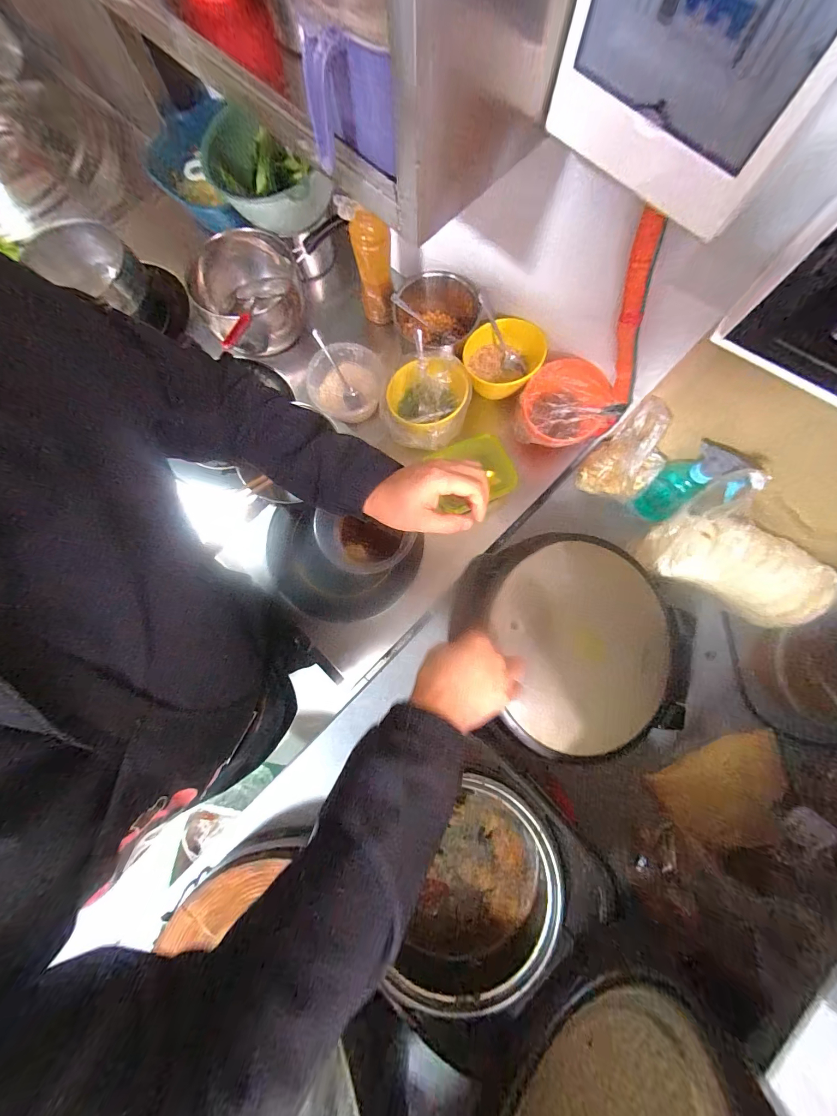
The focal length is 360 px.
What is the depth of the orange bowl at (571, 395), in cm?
64.4
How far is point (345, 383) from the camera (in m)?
0.66
